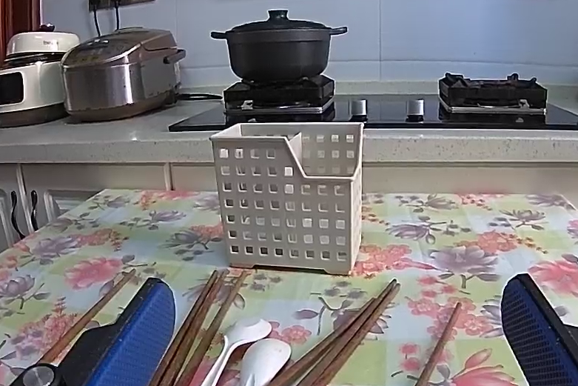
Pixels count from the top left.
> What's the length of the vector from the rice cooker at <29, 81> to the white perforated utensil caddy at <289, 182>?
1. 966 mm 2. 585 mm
1
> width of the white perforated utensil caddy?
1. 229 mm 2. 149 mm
2
